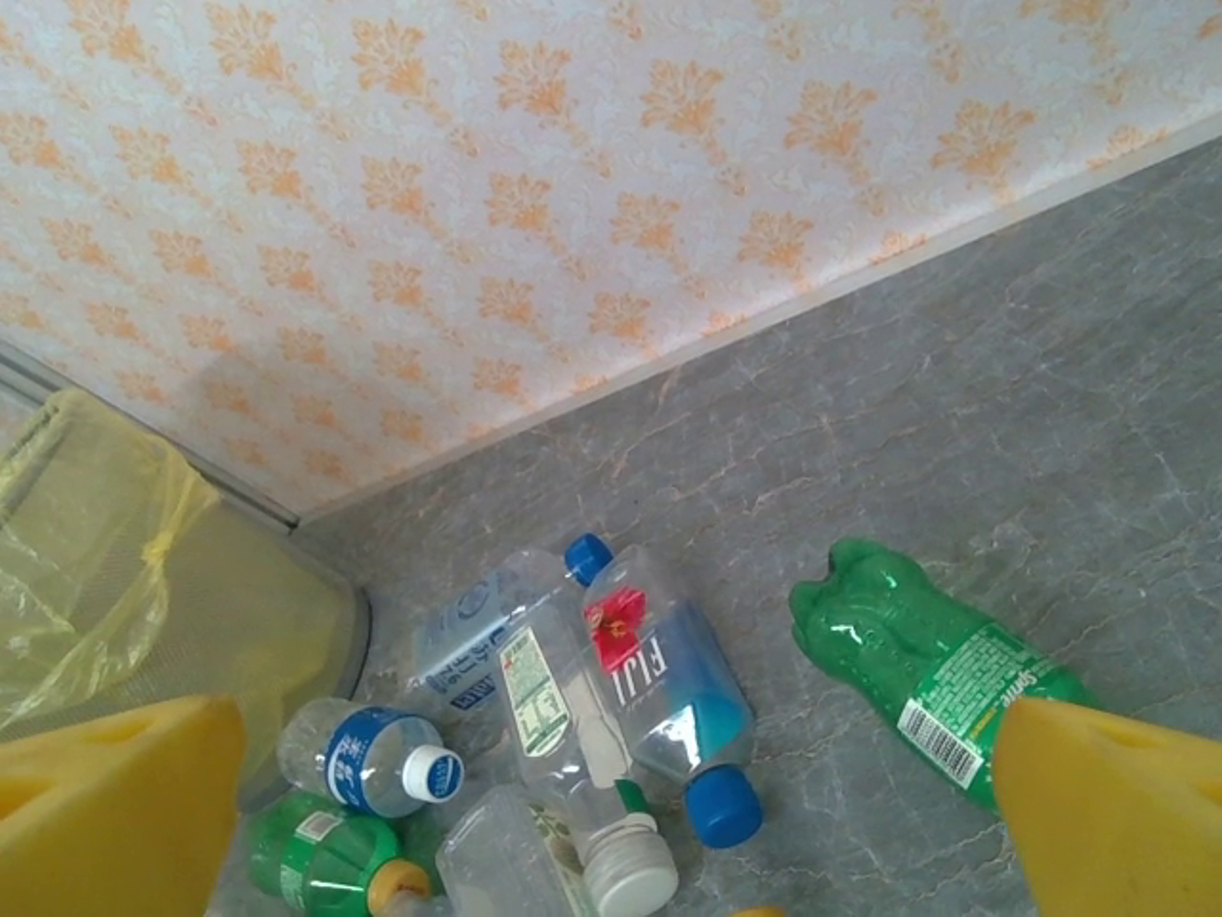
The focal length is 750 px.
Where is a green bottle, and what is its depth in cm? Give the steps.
Position in the image: (936, 663)
Opposite edges: (884, 716), (976, 609)
Size in pixels = sqrt((976 - 884)**2 + (716 - 609)**2) = 141 px
Physical size ~ 5.4 cm
Distance from the camera = focal length * physical size / size in pixels = 750 * 5.4 / 141 = 28.7 cm
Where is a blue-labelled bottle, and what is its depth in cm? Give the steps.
Position in the image: (663, 677)
Opposite edges: (609, 564), (742, 839)
Size in pixels = sqrt((742 - 609)**2 + (839 - 564)**2) = 305 px
Physical size ~ 15.9 cm
Distance from the camera = focal length * physical size / size in pixels = 750 * 15.9 / 305 = 39.1 cm
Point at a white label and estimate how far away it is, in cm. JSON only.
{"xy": [541, 715], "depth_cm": 38.4}
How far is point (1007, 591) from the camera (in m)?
0.333
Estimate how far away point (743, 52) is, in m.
0.443
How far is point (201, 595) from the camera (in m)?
0.532
